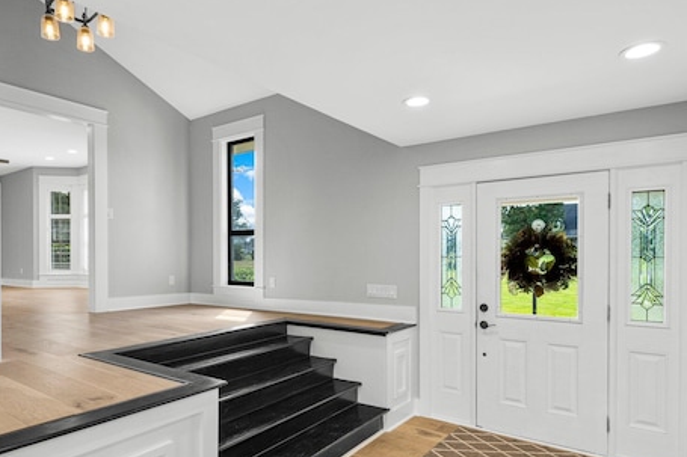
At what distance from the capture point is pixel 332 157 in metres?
4.62

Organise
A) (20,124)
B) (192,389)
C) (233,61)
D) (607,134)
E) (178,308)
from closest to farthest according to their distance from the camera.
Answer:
(192,389), (233,61), (607,134), (178,308), (20,124)

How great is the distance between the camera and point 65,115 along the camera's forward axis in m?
4.50

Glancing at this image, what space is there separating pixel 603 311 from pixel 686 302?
47 cm

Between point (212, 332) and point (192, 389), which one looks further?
point (212, 332)

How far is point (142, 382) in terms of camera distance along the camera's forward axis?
2.08 metres

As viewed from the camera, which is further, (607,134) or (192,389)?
(607,134)

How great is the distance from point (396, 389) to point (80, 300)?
5020 mm

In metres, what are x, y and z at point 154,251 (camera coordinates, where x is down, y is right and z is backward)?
(0.28, -2.30, -5.37)

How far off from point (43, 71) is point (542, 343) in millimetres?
5105

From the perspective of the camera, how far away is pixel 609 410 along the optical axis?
3299mm

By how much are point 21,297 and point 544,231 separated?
24.4ft

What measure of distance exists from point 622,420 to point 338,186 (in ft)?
9.81

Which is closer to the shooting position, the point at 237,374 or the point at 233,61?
the point at 233,61

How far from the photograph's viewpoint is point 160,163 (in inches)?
217

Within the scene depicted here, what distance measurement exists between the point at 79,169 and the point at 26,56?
5.82 metres

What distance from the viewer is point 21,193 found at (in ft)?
30.6

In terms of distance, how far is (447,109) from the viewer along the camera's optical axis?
3.24 metres

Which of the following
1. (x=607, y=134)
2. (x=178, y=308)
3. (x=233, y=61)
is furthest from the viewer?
(x=178, y=308)

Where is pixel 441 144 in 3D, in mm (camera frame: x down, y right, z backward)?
(-715, 832, -4077)

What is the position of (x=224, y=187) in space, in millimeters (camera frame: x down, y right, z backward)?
(-490, -1484, -5580)

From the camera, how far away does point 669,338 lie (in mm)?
3166

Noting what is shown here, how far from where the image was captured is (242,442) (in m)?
2.61
